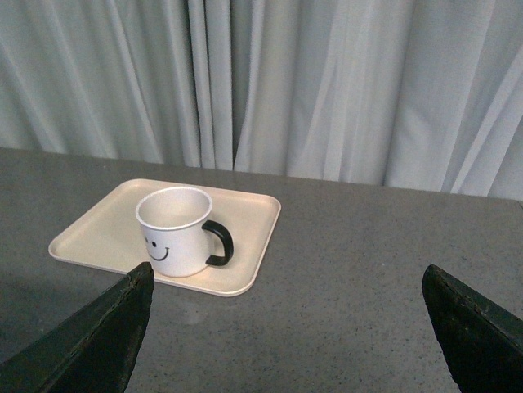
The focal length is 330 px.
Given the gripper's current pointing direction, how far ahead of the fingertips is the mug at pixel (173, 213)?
About 31.9 centimeters.
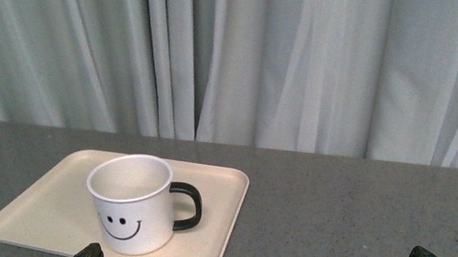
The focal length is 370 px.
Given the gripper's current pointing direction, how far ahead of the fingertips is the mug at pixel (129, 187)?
About 32.1 centimeters.
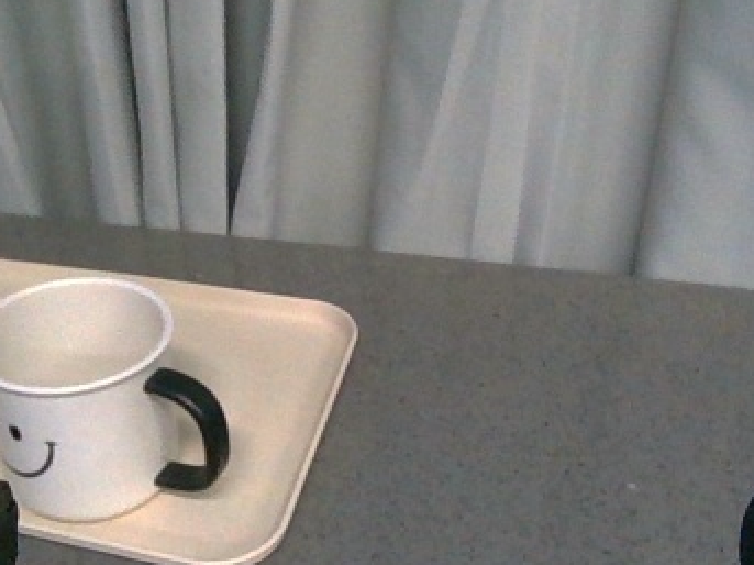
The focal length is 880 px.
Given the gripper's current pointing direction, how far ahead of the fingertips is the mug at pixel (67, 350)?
About 31.9 centimeters.
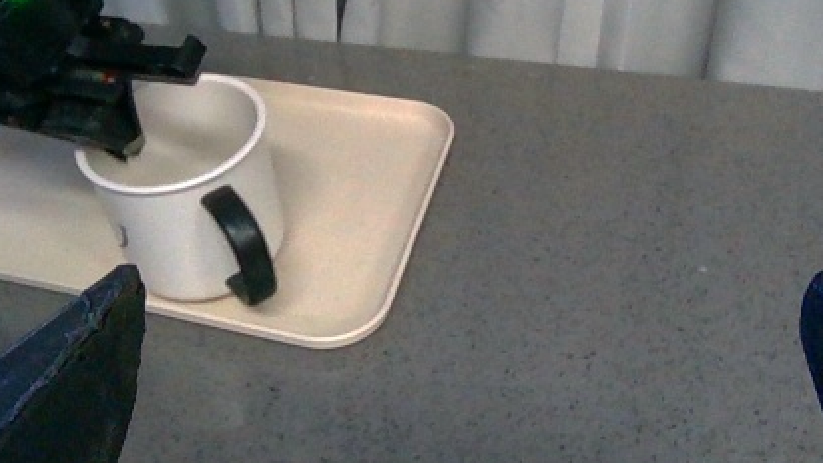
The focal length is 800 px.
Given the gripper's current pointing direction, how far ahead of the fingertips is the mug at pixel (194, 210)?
About 23.8 centimeters.
